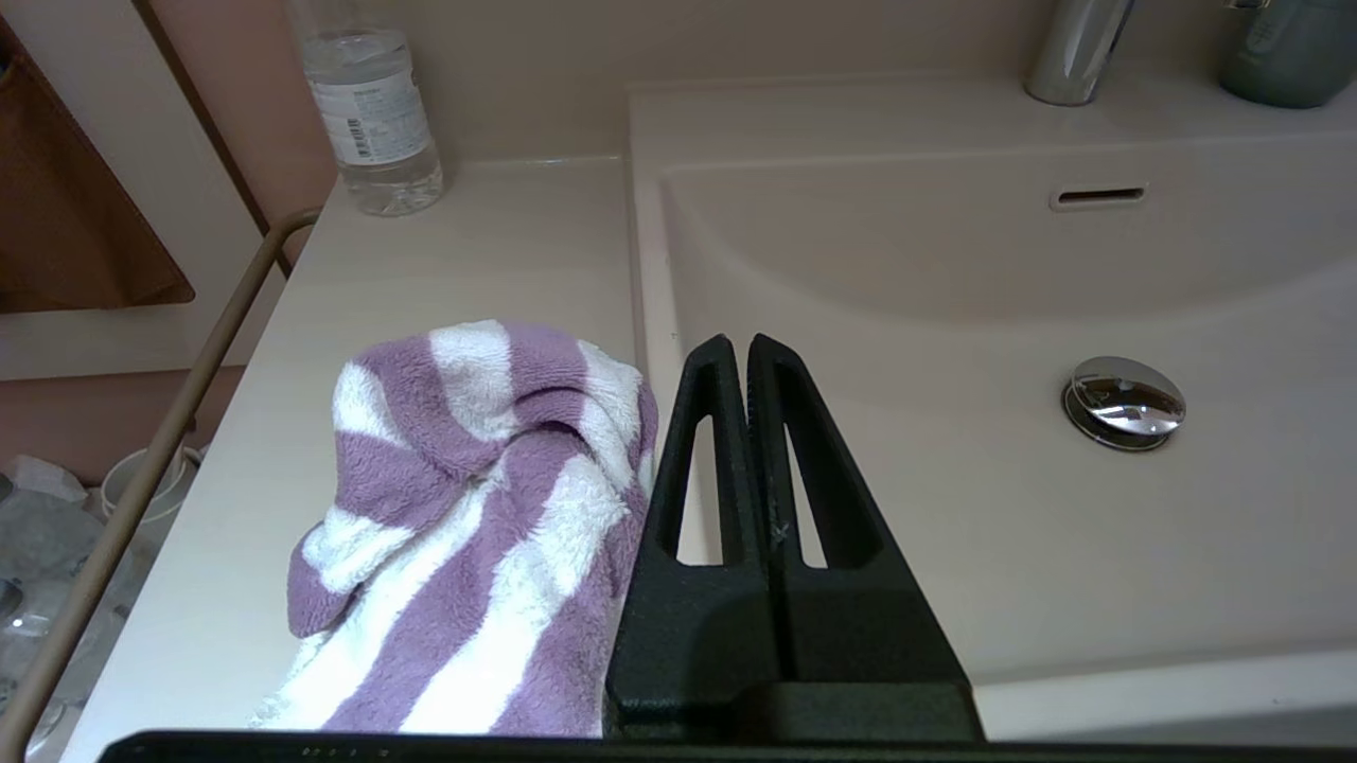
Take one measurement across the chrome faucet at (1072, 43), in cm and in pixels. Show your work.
Physical size: about 4.3 cm
Edge pixels: (1048, 33), (1108, 59)
Size in the image = sqrt((1108 - 1048)^2 + (59 - 33)^2) = 65 px
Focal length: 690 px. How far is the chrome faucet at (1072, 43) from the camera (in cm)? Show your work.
Distance = focal length * physical size / size in the image = 690 * 4.3 / 65 = 45.6 cm
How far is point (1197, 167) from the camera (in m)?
0.457
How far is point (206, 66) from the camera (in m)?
0.462
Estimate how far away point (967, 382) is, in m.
0.436
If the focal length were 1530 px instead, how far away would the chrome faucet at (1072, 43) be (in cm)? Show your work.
Distance = focal length * physical size / size in the image = 1530 * 4.3 / 65 = 101.2 cm
